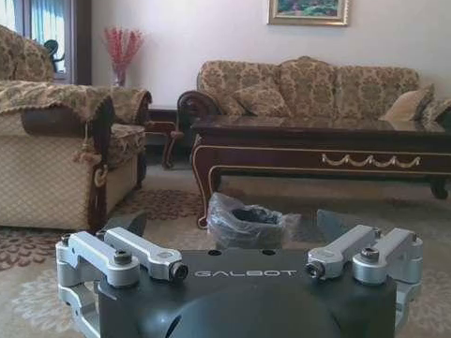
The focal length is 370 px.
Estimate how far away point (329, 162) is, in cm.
173.1
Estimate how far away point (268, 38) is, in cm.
371.3
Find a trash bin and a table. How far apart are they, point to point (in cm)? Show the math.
Trash bin: pixel (247, 226), depth ≈ 107.1 cm
Table: pixel (353, 149), depth ≈ 171.5 cm
Offset across the image ≈ 59.0 cm
Depth offset = 171.5 − 107.1 = 64.4 cm
Straight-line distance = √(offset across the image² + depth offset²) = √(59.0² + 64.4²) = 87.3 cm
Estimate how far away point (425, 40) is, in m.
3.64
